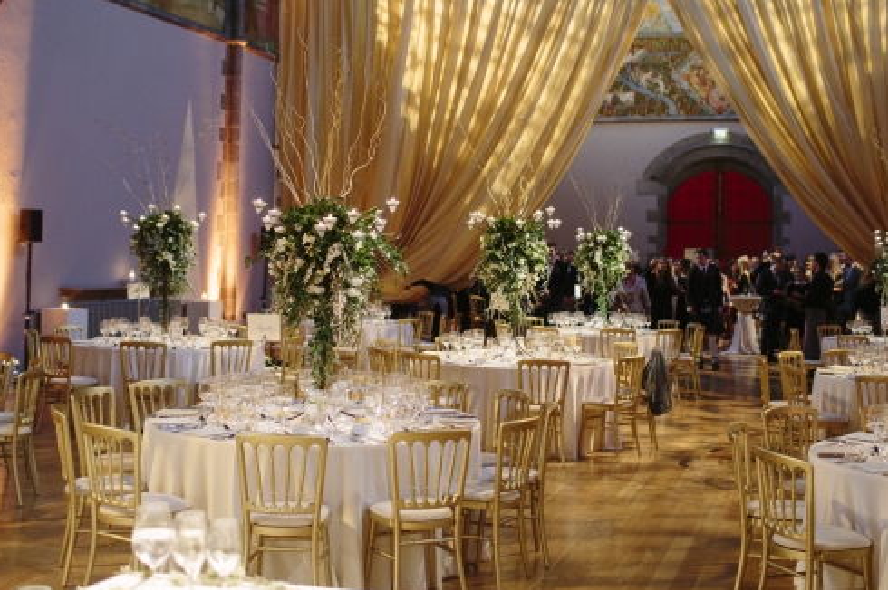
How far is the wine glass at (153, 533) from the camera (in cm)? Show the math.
Endpoints: (151, 502), (151, 574)
Real size ~ 15.7 cm
Size in pixels = 574 - 502 = 72 px
Focal length ~ 1220 px
Distance from the camera = focal length * real size / size in pixels = 1220 * 15.7 / 72 = 266.0 cm
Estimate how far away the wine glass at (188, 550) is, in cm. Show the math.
Endpoints: (193, 509), (190, 581)
Real size ~ 15.6 cm
Size in pixels = sqrt((193 - 190)**2 + (581 - 509)**2) = 72 px
Distance from the camera = focal length * real size / size in pixels = 1220 * 15.6 / 72 = 264.3 cm
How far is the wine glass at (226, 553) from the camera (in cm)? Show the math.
Endpoints: (225, 517), (225, 582)
Real size ~ 14.4 cm
Size in pixels = 582 - 517 = 65 px
Distance from the camera = focal length * real size / size in pixels = 1220 * 14.4 / 65 = 270.3 cm
